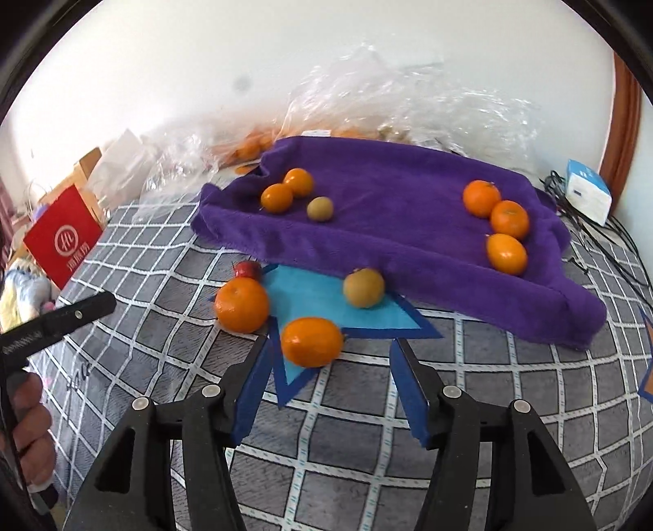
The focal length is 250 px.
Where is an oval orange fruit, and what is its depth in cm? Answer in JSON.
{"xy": [311, 342], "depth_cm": 13.8}
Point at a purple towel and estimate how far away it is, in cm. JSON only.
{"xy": [402, 221], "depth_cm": 22.8}
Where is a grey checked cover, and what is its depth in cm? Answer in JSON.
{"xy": [336, 460], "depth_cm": 10.9}
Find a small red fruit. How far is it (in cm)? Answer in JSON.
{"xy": [248, 268], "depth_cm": 18.6}
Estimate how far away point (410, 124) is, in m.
0.316
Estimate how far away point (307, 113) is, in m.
0.358
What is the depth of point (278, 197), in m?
0.241
